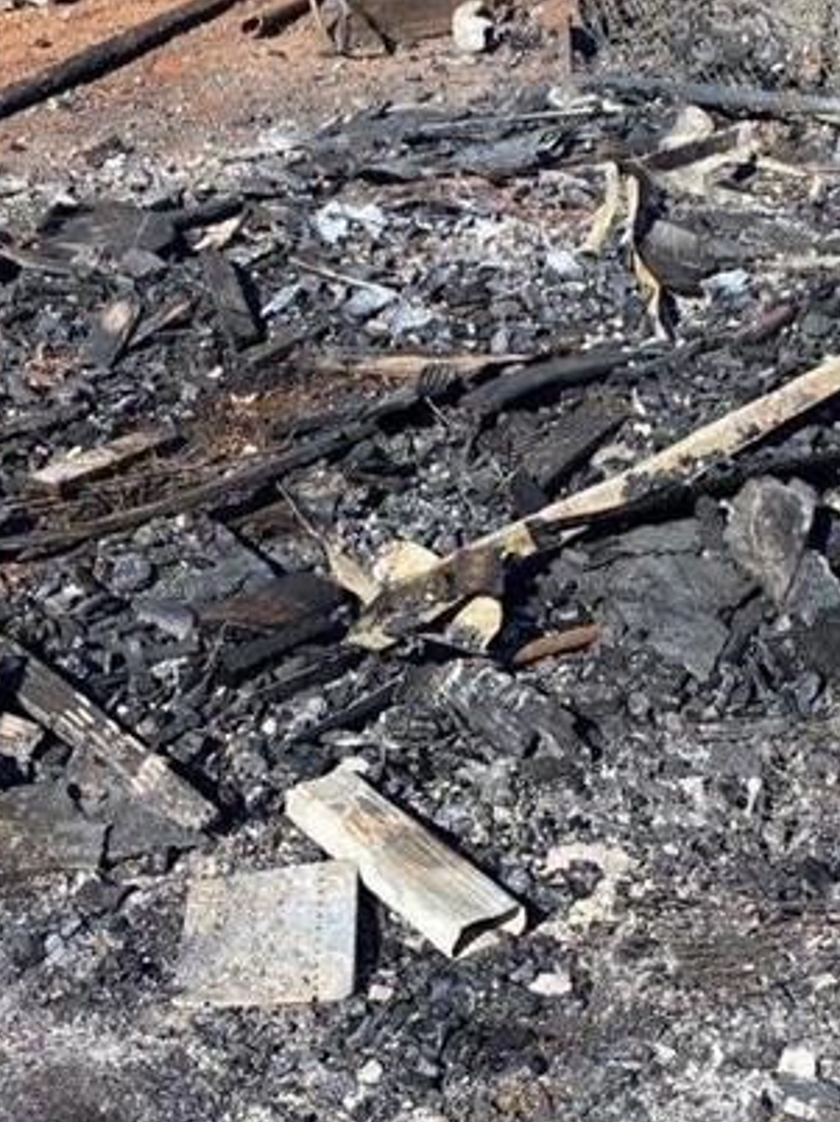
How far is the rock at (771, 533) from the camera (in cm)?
537.9
